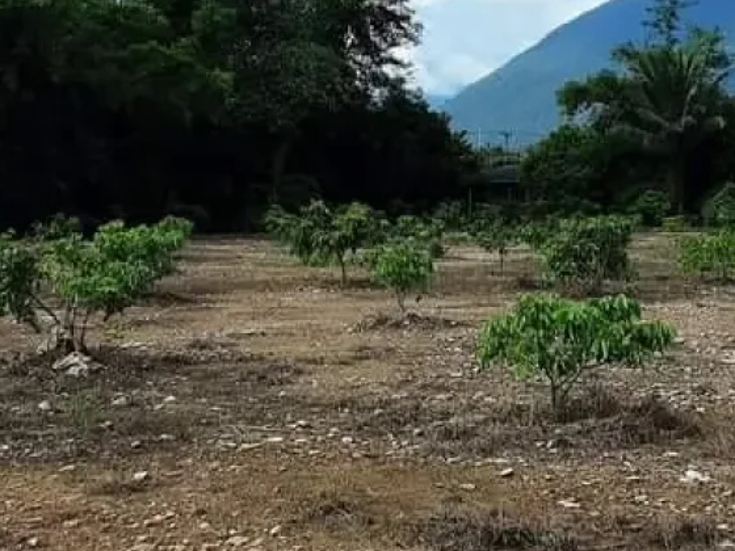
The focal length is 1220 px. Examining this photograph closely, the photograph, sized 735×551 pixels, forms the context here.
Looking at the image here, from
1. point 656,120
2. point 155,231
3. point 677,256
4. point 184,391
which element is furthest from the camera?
point 656,120

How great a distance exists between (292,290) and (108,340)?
13.5 feet

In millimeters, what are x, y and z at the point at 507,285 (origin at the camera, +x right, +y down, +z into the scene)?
(1555, 110, 13542)

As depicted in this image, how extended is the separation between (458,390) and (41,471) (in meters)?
2.55

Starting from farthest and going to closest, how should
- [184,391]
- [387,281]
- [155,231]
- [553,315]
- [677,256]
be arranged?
[677,256] → [155,231] → [387,281] → [184,391] → [553,315]

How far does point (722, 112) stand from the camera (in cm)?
3137

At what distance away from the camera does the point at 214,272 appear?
15.4 meters

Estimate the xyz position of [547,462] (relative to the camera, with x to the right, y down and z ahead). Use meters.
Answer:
(0.79, 0.81, 5.35)

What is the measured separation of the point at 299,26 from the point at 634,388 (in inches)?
907

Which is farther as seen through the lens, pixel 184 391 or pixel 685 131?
pixel 685 131

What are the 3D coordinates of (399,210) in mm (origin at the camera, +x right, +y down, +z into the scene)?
(780, -1575, 29536)

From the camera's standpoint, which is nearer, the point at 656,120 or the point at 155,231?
the point at 155,231

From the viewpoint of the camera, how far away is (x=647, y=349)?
566cm

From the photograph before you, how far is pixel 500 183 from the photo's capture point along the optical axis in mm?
35441

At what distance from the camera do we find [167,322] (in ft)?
34.1

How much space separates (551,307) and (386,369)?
221 cm

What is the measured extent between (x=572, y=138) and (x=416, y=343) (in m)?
25.2

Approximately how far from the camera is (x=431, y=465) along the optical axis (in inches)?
210

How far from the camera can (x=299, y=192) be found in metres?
29.3

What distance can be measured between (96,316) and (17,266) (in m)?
2.55

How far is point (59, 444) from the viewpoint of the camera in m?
5.79

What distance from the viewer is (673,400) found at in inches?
262

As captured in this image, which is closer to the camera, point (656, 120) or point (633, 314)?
point (633, 314)
